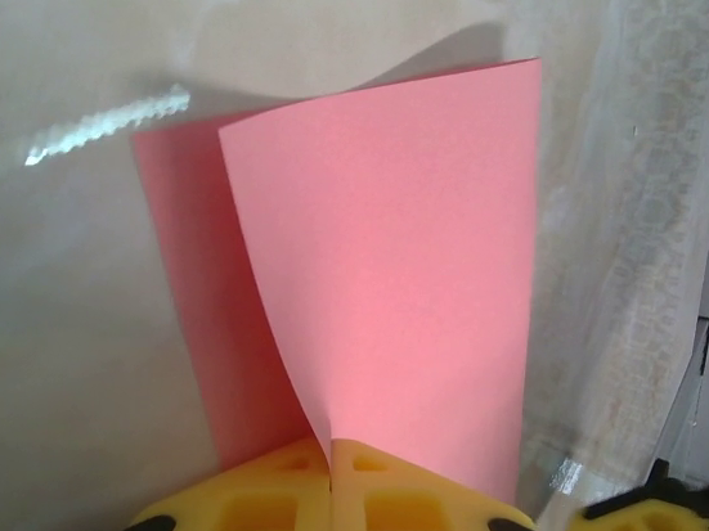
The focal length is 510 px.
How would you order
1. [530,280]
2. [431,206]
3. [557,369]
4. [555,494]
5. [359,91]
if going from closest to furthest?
[359,91]
[431,206]
[530,280]
[557,369]
[555,494]

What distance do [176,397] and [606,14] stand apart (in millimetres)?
180

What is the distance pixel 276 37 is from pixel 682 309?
0.46 metres

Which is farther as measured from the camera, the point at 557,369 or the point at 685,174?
the point at 685,174

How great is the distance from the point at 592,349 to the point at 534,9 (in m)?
0.16

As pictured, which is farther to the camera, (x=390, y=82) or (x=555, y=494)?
(x=555, y=494)

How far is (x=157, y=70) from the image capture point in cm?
6.0

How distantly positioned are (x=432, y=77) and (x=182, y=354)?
0.233 ft

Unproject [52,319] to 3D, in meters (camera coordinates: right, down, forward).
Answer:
(-0.034, 0.006, 0.055)

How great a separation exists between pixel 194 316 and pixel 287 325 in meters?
0.02

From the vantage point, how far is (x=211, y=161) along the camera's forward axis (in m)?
0.07

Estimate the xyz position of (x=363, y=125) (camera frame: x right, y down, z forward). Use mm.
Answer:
(1, -24, 88)

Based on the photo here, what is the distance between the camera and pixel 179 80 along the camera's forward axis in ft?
0.20

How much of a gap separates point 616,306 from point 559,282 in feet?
0.31

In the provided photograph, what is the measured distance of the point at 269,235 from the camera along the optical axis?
0.08 m

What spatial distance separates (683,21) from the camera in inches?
9.95

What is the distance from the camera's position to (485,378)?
0.479 feet

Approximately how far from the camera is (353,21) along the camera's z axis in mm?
83

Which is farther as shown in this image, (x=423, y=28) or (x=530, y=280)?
(x=530, y=280)

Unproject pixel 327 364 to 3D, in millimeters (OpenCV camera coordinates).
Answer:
(-5, 18, 92)

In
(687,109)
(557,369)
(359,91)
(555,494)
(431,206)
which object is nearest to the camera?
(359,91)

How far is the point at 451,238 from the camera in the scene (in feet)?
0.38

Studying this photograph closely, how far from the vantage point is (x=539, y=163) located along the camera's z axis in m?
0.15
